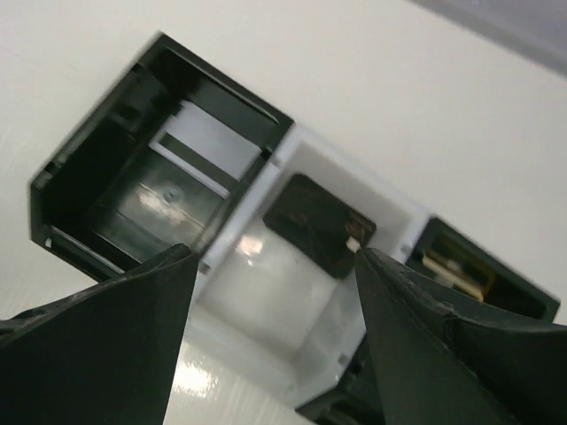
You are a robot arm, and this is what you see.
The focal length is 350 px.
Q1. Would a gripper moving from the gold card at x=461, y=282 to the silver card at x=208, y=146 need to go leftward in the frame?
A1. Yes.

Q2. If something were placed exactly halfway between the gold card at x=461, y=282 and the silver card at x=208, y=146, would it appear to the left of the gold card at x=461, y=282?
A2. Yes.

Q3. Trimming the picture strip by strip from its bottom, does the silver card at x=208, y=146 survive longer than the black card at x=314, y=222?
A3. Yes.

